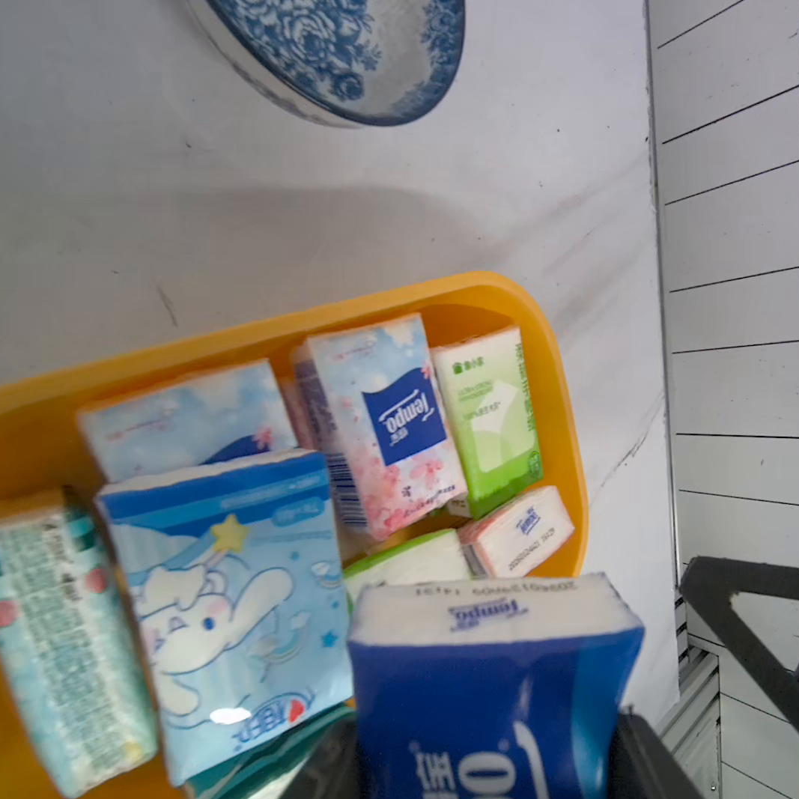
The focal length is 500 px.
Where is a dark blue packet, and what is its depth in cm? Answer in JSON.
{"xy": [493, 670], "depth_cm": 7.8}
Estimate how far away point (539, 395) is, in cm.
25.2
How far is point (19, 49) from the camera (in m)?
0.157
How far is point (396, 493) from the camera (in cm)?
19.1
